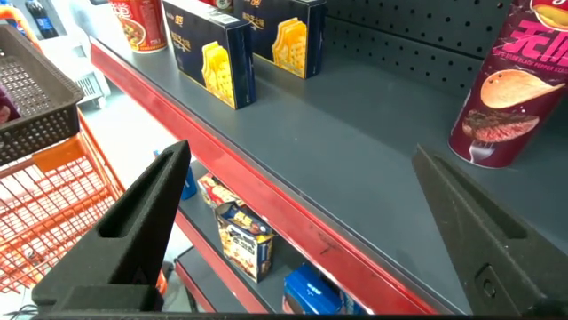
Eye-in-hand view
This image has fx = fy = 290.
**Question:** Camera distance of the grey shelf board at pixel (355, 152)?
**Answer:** about 337 mm

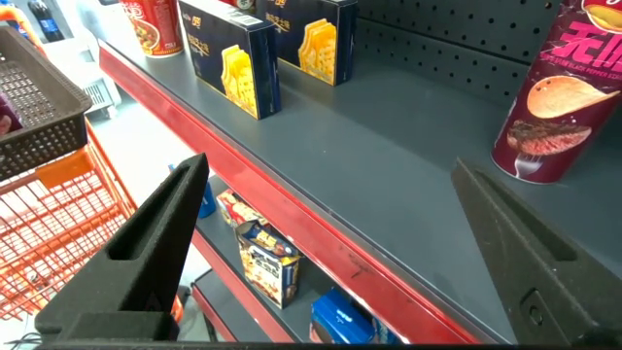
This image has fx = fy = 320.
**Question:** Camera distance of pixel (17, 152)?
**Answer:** about 483 mm

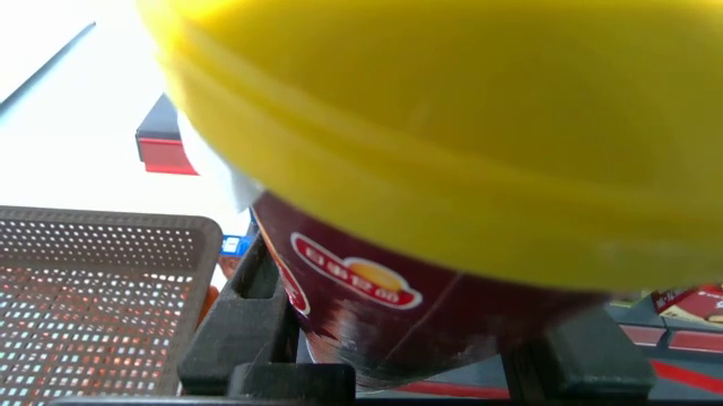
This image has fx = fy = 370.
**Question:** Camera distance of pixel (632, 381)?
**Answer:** about 63 mm

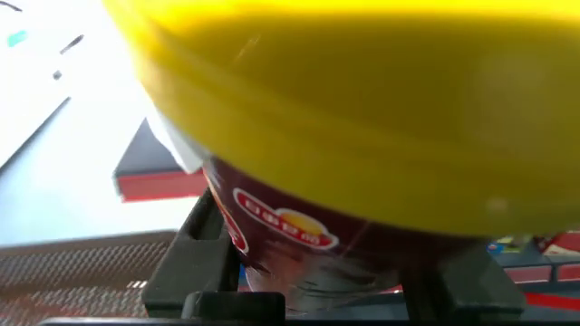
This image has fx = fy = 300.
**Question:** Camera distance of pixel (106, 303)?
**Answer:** about 420 mm

